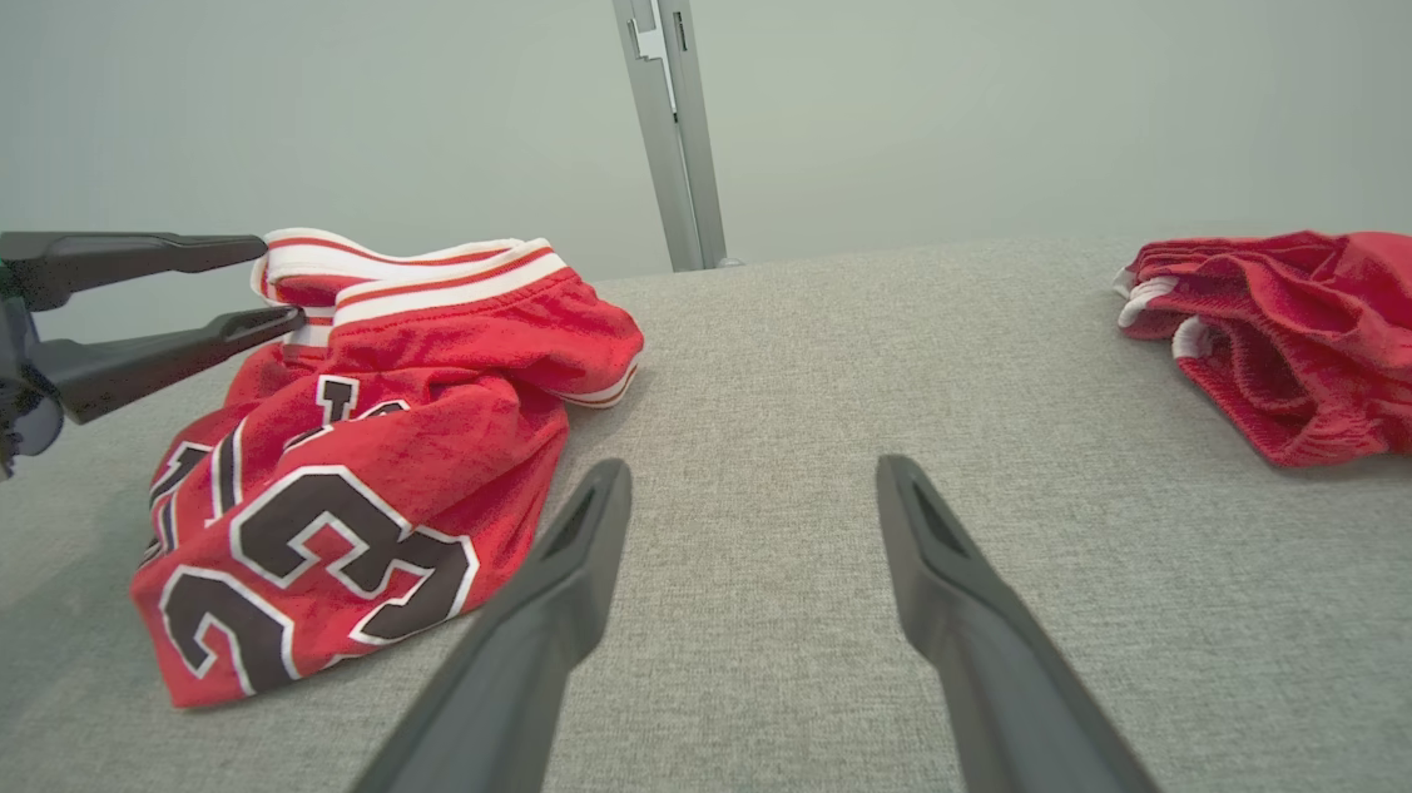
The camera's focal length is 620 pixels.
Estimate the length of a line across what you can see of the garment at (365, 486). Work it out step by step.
Physical span ≈ 18.5 cm
Edge pixels: (271, 688), (478, 245)
Apparent span = √((478 − 271)² + (688 − 245)²) = 489 px
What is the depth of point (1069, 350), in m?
0.289
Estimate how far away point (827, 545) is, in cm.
21.5
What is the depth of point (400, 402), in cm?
22.7
